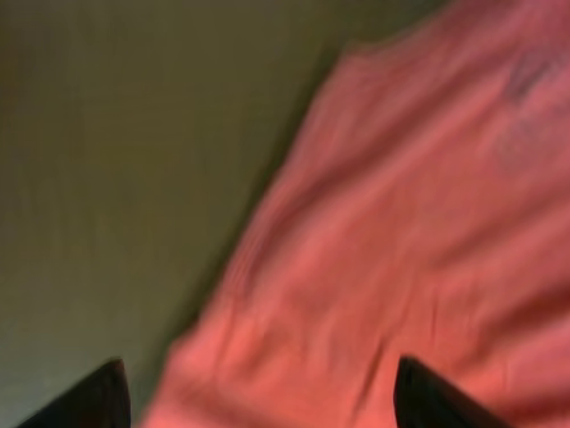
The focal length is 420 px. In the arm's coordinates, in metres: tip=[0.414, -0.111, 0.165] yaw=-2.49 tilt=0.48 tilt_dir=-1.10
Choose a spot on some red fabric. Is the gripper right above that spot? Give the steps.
Red fabric: pixel (459, 238)
Where the gripper would land: (237, 288)
Offset right in the image: about 0.152 m
Offset up in the image: about 0.033 m
Image right, in the arm's axes = (cos(yaw), sin(yaw)) = (cos(-2.49), sin(-2.49)) = (-0.795, -0.606)
Image up, in the arm's axes = (-sin(yaw), cos(yaw)) = (0.606, -0.795)
Move = offset right * image right + offset up * image up = 0.152 * (-0.795, -0.606) + 0.033 * (0.606, -0.795) = (-0.101, -0.118) m
Target = tip + move = (0.414, -0.111) + (-0.101, -0.118) = (0.313, -0.229) m
Distance to move = sqrt((-0.101)^2 + (-0.118)^2) = 0.155 m
Lined up (within 0.02 m)? 0.155 >= 0.02, so no
